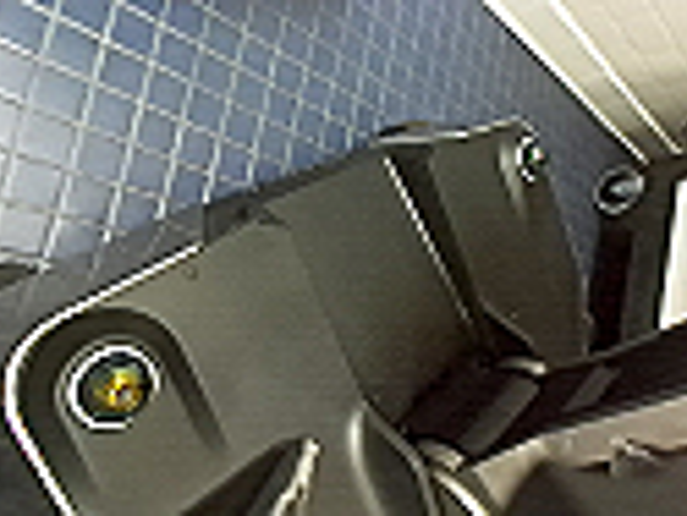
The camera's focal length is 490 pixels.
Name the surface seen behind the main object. A blue surface with pale grid lines
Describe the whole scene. A dark grey moulded part with ridges and recessed round holes fills much of the view, and one hole at the lower left has a yellowish centre. Behind it is a blue surface crossed by pale lines in a grid. A cream-coloured surface shows at the top right, and the image is blurry overall.
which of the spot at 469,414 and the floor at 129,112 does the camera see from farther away floor at 129,112
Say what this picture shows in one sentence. A blurry close-up shows a dark grey moulded part with round fastener holes in front of a blue surface with a grid of pale lines.
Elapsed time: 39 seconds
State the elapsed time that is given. The elapsed time is 39 seconds.
